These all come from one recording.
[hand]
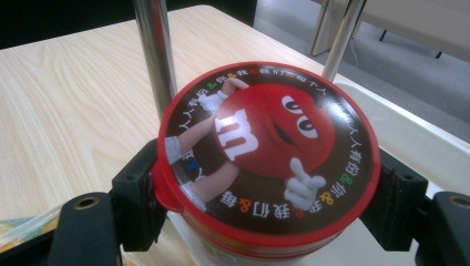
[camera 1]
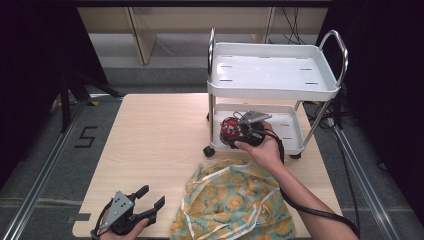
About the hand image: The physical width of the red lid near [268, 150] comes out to 6.4 cm.
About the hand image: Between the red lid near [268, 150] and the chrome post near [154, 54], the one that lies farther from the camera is the chrome post.
